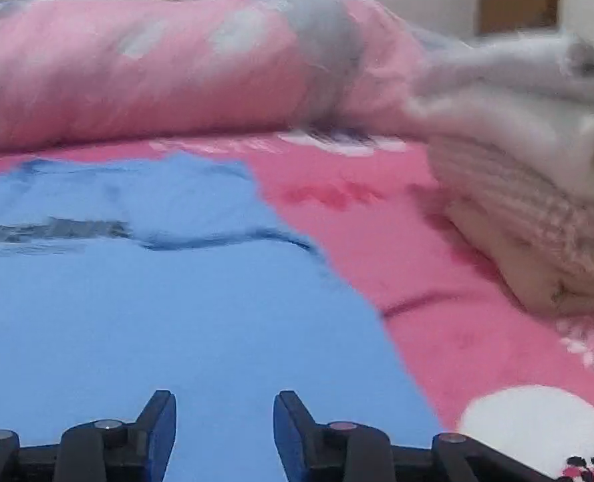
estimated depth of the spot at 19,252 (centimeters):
38.6
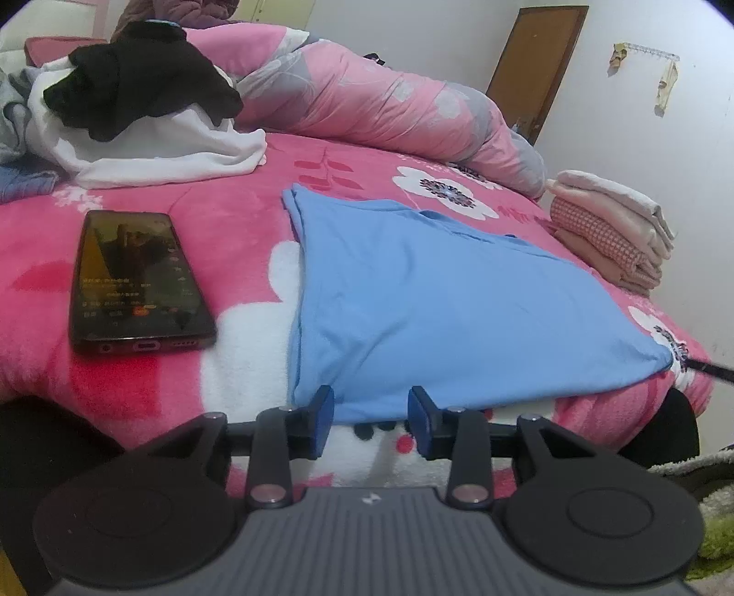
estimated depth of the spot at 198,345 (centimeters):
14.8
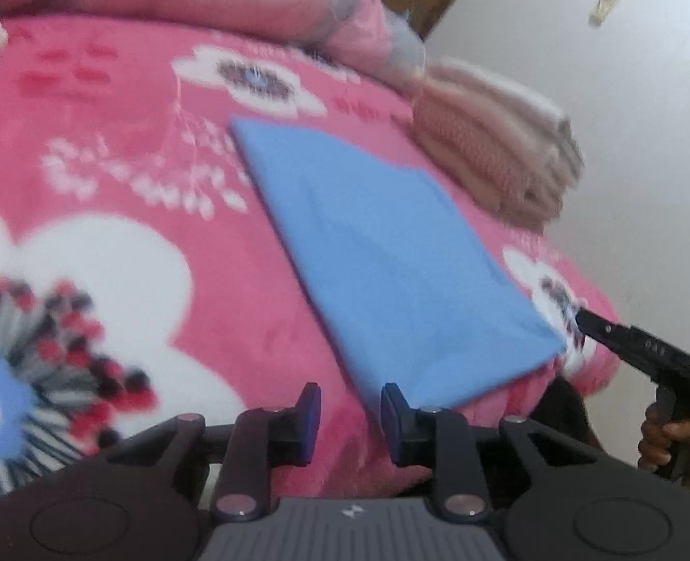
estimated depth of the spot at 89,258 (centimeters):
16.3
